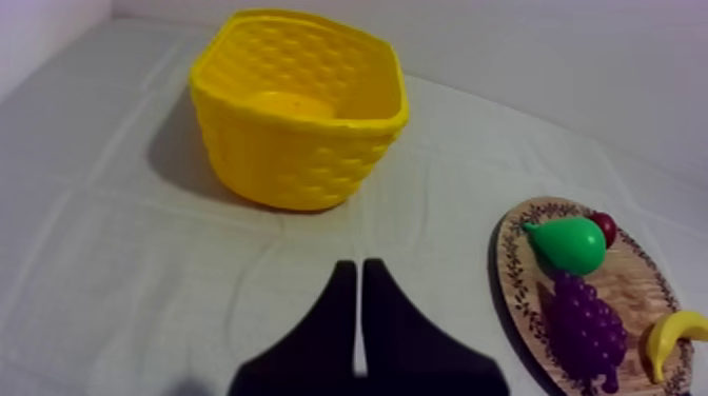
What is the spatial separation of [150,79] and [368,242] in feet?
1.270

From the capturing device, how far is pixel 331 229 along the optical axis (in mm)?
392

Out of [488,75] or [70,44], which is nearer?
[70,44]

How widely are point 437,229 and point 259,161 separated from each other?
0.203m

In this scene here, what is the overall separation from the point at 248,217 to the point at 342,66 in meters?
0.234

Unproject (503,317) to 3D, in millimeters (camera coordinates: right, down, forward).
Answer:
(140, 110, 355)

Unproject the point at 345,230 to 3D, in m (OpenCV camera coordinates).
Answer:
(-0.008, 0.028, 0.396)

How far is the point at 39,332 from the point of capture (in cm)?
22.6

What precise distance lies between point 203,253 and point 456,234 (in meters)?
0.260

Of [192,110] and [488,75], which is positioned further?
[488,75]

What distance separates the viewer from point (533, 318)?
1.140 ft

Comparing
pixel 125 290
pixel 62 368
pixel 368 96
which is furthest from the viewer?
pixel 368 96

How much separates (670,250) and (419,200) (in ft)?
1.548

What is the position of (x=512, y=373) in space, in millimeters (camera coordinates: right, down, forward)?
(137, 149, 310)

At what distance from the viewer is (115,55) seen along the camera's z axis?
0.536m

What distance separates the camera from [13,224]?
0.932 ft

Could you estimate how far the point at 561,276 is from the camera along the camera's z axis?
1.196ft

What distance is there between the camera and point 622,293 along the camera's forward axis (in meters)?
0.419

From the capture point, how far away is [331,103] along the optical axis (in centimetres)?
52.0

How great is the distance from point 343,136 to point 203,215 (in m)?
0.153

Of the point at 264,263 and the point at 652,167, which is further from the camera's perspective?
the point at 652,167

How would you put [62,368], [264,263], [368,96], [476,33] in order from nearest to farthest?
[62,368] < [264,263] < [368,96] < [476,33]

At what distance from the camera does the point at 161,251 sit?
1.049ft
